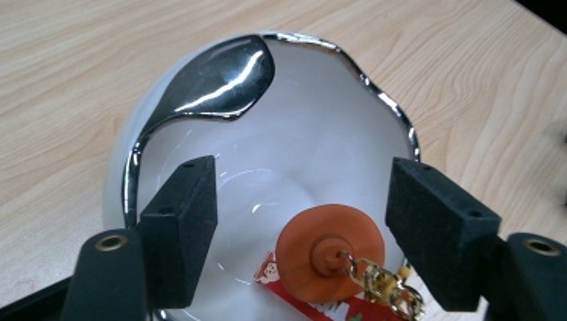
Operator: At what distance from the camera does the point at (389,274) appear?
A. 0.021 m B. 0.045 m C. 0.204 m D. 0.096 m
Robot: D. 0.096 m
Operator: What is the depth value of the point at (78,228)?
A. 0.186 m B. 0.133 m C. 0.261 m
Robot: A. 0.186 m
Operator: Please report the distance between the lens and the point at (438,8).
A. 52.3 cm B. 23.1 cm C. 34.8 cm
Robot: C. 34.8 cm
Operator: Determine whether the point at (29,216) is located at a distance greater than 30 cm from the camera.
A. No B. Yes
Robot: A. No
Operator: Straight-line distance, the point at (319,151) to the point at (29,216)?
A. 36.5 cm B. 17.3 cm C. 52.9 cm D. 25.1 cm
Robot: B. 17.3 cm
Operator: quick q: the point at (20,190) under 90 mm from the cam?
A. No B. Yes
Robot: A. No
